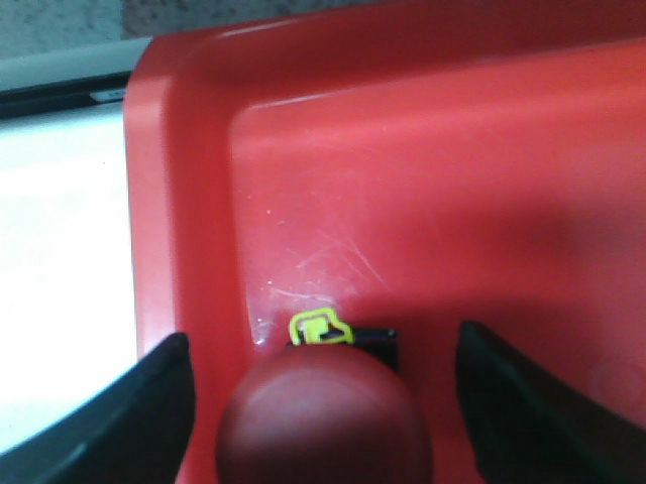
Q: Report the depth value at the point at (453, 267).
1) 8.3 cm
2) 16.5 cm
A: 2
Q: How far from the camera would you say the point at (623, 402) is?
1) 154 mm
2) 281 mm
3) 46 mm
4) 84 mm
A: 1
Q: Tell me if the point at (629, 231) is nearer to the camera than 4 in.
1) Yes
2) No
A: 2
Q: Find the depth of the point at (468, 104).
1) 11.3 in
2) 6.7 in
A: 2
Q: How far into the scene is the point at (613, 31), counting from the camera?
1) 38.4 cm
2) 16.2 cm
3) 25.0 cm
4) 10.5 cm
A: 2
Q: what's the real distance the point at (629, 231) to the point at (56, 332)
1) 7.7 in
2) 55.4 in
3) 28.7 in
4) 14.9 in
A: 1
